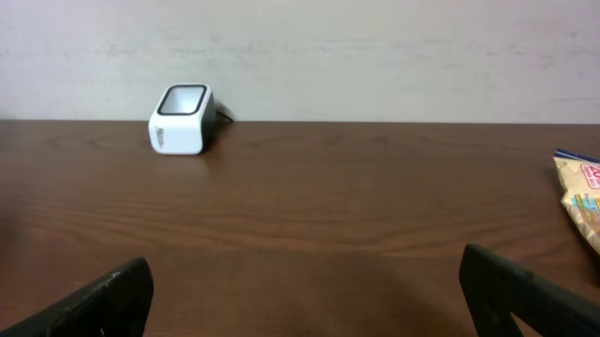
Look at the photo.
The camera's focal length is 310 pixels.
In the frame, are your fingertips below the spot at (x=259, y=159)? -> Yes
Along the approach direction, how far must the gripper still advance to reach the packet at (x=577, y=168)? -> 27.1 cm
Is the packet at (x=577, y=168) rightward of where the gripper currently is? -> Yes
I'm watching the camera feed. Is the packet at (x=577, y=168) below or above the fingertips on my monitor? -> Above
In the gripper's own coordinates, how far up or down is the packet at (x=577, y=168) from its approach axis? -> Down 8.5 cm
